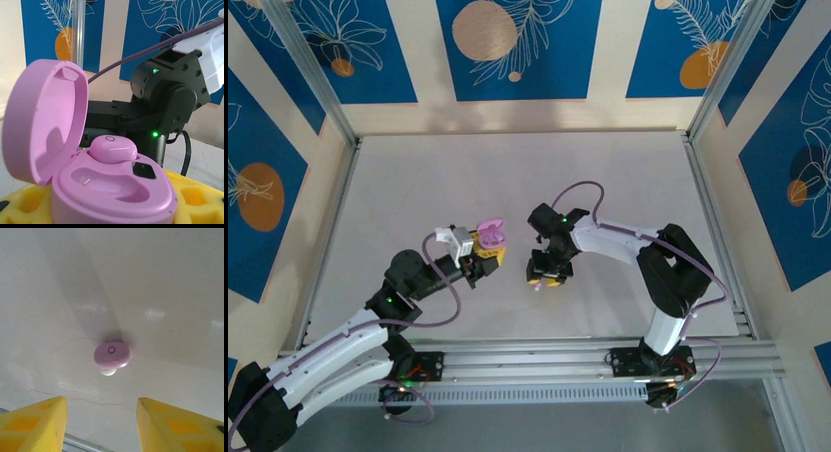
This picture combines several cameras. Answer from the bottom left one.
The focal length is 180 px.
Say whether the earbud at [111, 354] is less than 6 cm from the pincer tips. Answer: yes
